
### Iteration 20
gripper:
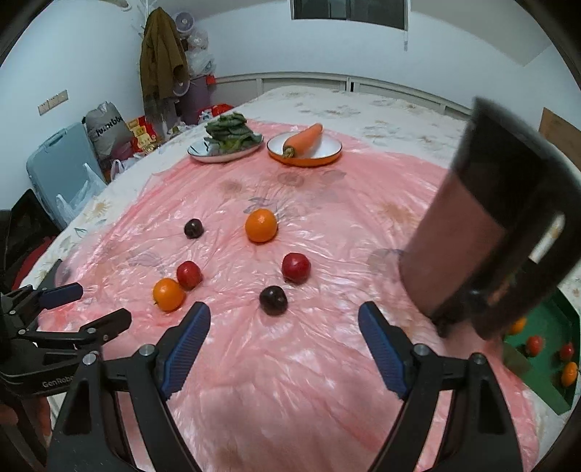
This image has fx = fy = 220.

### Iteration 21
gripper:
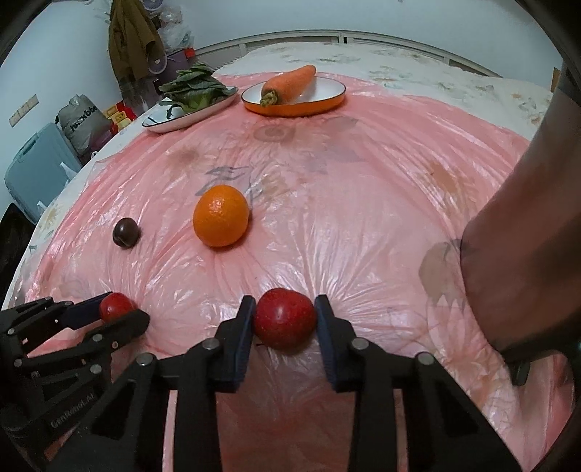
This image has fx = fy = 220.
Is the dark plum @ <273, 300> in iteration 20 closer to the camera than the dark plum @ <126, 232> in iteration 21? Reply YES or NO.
NO.

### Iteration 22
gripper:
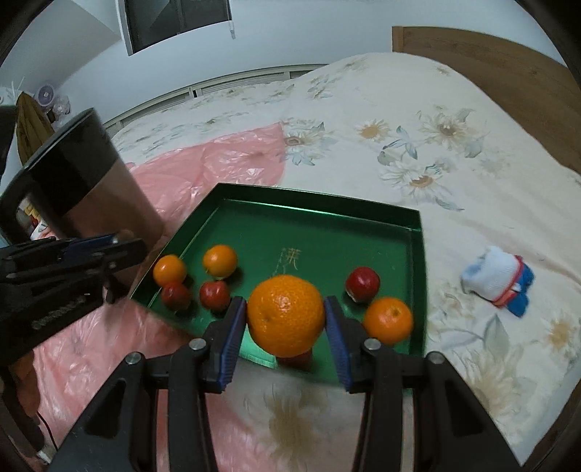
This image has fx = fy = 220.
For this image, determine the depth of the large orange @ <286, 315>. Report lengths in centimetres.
9.9 centimeters.
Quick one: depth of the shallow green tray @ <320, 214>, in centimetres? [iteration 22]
30.3 centimeters.
